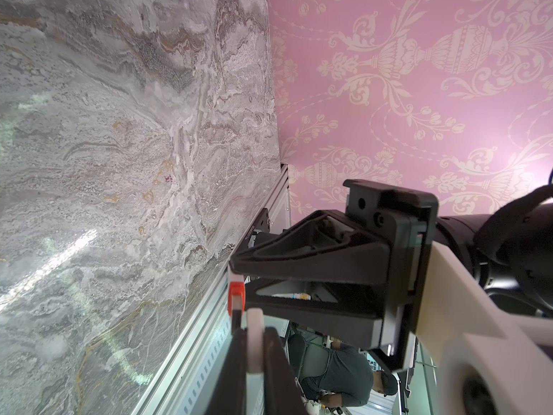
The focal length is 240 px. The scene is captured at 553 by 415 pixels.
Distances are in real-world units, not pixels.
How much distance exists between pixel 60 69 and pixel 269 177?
47.9 cm

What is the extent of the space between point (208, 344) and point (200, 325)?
1.95 inches

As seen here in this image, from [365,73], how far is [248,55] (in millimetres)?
299

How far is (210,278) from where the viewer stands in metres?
0.388

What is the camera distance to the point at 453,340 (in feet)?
0.309

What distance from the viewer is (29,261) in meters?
0.155

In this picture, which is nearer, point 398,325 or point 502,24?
point 398,325

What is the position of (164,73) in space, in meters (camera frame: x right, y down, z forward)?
(-0.127, -0.141, 0.257)

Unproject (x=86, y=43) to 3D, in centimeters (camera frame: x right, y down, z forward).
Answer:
(-15.3, -12.4, 17.8)

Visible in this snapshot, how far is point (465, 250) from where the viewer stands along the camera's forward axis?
16.9 cm

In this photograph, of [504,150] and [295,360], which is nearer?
[504,150]

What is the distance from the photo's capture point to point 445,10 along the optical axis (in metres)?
0.501

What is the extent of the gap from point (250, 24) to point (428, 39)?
14.82 inches

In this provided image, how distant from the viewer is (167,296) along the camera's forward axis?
0.966 ft

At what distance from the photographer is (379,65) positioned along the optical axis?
1.880 feet

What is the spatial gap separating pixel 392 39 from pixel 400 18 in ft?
0.115

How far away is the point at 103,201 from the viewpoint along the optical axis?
0.203 meters

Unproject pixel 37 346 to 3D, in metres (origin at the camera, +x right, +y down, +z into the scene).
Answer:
(-0.179, 0.098, 0.165)

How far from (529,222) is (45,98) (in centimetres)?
31.9

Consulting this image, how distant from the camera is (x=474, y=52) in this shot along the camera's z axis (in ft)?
1.711

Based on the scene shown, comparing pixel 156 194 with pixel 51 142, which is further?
pixel 156 194

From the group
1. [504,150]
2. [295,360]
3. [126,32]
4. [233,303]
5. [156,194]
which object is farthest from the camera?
[295,360]

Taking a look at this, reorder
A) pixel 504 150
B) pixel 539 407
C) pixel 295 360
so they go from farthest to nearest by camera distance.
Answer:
pixel 295 360, pixel 504 150, pixel 539 407
